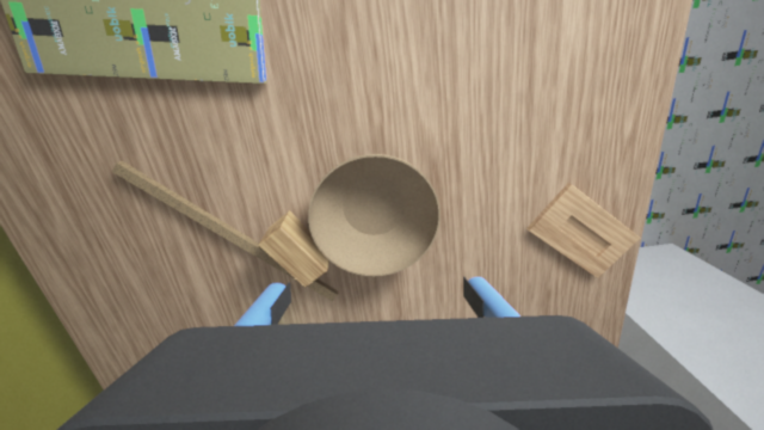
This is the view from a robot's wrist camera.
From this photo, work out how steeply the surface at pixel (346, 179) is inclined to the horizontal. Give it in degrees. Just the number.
32
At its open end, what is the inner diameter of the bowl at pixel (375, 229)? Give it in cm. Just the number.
13.7
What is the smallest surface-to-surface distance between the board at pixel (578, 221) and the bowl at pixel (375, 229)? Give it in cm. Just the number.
12.4
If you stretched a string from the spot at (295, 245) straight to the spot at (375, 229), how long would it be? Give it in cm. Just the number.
9.7
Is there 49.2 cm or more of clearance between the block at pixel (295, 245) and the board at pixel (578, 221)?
no
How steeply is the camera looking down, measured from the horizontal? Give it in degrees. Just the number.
67
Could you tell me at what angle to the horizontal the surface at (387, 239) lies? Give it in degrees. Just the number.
29
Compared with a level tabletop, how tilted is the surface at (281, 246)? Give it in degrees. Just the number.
0
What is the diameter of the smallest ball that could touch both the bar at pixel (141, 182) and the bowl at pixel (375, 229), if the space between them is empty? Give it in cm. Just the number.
5.8
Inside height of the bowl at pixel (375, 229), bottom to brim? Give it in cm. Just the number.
3.8
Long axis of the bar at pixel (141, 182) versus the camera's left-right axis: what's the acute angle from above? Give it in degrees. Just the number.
38
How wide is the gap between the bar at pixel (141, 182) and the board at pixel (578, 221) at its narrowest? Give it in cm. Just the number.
25.1
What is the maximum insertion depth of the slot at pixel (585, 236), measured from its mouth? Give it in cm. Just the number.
0.4
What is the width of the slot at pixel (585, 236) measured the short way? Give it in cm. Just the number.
2.2
